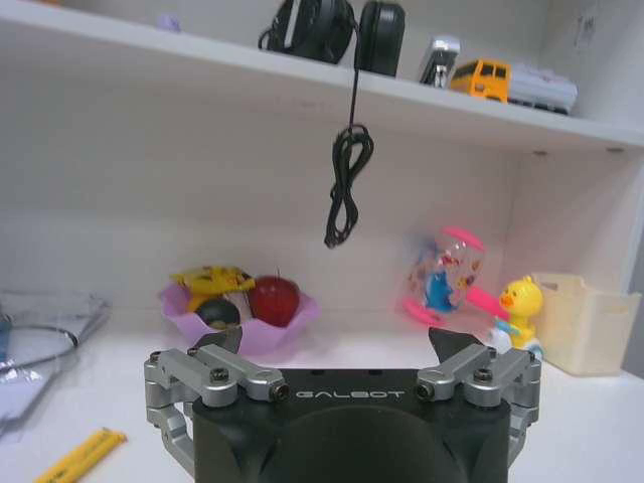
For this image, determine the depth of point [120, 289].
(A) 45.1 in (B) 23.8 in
(B) 23.8 in
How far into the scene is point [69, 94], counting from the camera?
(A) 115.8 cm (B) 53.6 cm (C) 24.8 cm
(B) 53.6 cm
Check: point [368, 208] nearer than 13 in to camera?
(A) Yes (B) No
(B) No
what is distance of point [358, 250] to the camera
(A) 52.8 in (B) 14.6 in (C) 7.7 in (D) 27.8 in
(D) 27.8 in
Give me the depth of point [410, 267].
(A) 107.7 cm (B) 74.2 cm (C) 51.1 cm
(B) 74.2 cm
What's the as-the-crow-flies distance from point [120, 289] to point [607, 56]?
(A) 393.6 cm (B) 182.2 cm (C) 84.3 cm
(C) 84.3 cm
